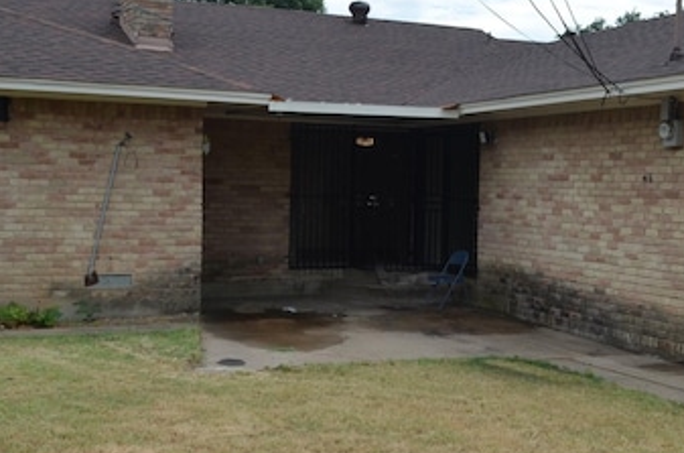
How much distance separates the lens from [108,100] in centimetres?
1047

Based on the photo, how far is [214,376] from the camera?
25.6ft

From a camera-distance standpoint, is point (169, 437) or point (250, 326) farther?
point (250, 326)

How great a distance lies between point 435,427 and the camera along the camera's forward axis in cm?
620

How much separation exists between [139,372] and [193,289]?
322 cm

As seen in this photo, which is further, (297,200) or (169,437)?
(297,200)

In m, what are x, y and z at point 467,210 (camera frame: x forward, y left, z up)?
(13.44, -1.86, 0.24)

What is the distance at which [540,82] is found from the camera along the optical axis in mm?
11031

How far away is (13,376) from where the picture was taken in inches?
297

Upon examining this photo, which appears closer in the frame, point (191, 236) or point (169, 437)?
point (169, 437)

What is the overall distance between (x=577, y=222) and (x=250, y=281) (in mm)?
5325

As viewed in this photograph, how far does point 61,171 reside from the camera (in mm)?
10453

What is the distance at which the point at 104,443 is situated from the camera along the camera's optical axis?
566cm

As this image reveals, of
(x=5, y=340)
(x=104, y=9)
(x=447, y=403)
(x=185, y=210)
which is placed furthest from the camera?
(x=104, y=9)

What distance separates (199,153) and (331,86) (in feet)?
9.46

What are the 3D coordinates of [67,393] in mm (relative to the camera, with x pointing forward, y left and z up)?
(7024, 2068, -1260)

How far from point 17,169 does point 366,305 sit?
4970 millimetres

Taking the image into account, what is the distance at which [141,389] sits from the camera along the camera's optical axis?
7.26 metres

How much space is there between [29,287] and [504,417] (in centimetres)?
609

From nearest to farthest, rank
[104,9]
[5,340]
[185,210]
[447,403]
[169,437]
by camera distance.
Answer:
[169,437]
[447,403]
[5,340]
[185,210]
[104,9]

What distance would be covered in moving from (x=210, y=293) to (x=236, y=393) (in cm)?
653

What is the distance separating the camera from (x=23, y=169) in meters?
10.3

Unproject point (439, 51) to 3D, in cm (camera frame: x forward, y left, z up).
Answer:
(1619, -174, 310)
